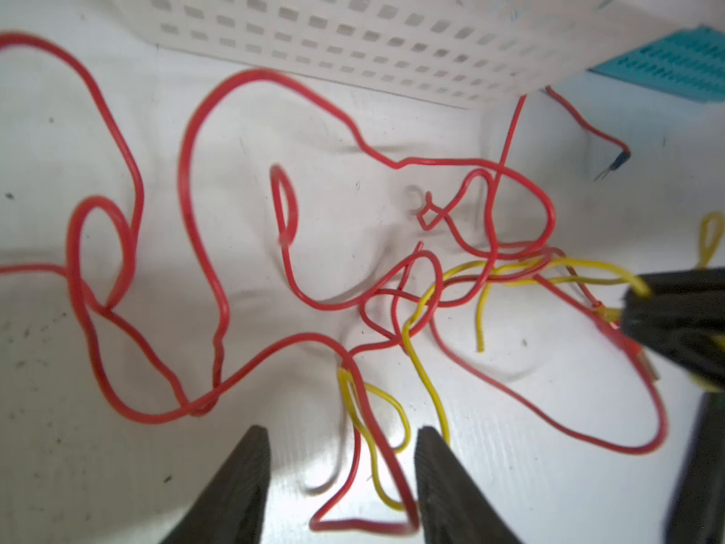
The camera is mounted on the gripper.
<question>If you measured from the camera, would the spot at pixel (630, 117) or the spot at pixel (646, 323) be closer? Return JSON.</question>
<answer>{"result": "spot at pixel (646, 323)"}</answer>
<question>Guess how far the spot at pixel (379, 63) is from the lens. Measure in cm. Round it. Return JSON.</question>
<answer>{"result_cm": 14}</answer>
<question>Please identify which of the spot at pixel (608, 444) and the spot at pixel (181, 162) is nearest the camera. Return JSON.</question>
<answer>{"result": "spot at pixel (181, 162)"}</answer>
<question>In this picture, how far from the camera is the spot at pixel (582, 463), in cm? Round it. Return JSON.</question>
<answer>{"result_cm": 19}</answer>
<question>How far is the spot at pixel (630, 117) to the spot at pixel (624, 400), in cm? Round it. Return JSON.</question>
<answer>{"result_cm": 21}</answer>
